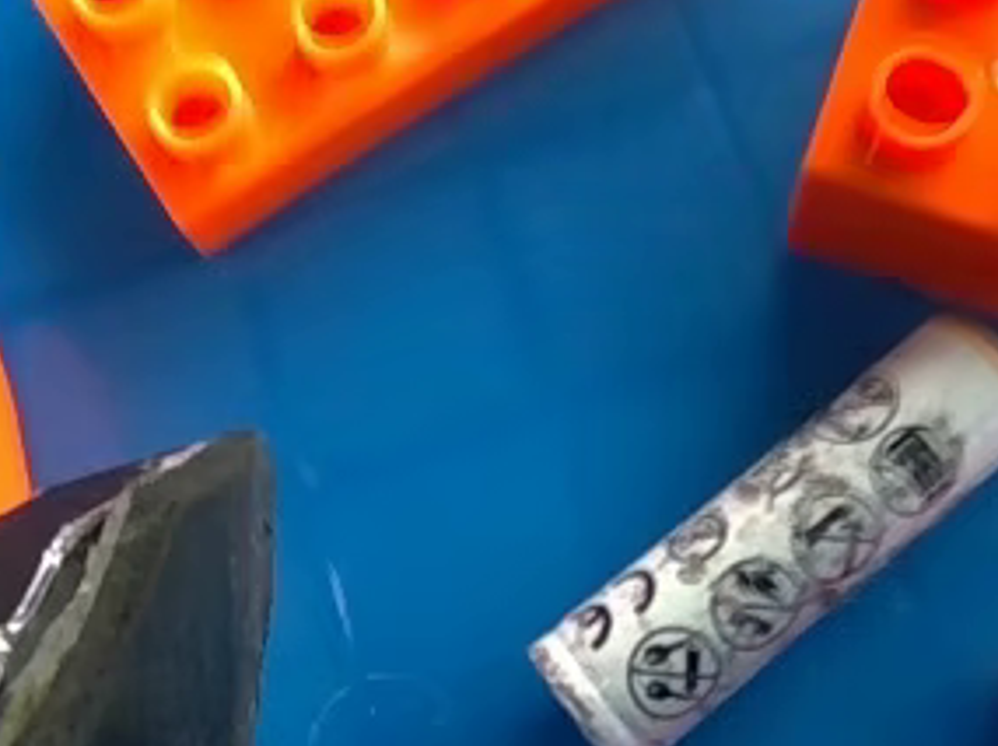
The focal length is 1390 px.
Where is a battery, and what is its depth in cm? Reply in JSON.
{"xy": [786, 541], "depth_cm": 11.8}
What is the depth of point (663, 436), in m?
0.131
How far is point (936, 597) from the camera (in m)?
0.125
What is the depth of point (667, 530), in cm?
12.9
